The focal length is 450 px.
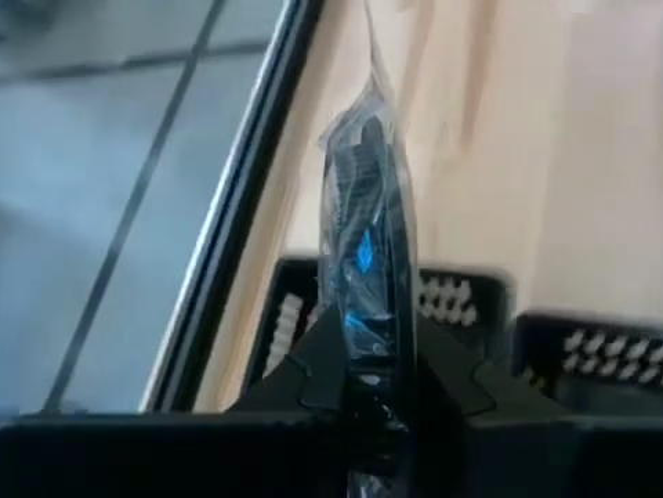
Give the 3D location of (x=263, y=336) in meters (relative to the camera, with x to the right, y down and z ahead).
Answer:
(-0.033, 0.042, 0.214)

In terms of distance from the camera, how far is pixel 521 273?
222 mm

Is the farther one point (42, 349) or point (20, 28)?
point (20, 28)

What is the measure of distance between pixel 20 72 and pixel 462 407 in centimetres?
350.9

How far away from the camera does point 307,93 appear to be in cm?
33.6

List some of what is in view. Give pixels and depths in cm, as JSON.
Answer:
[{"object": "round flat case", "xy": [363, 278], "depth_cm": 7.7}]

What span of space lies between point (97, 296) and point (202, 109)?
0.85 m

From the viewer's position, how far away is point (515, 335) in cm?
16.2

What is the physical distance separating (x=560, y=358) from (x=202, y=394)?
0.662 feet

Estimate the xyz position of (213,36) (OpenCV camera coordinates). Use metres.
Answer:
(-0.535, -0.961, 2.030)

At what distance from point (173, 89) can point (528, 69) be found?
2006mm

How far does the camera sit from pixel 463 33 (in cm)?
29.5

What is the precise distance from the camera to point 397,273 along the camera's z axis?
0.08 metres

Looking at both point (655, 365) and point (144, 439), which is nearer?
point (144, 439)

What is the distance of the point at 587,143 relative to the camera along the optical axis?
233 millimetres

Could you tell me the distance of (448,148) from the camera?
267 millimetres

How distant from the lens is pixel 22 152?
234.6cm

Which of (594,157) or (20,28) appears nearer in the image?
(594,157)
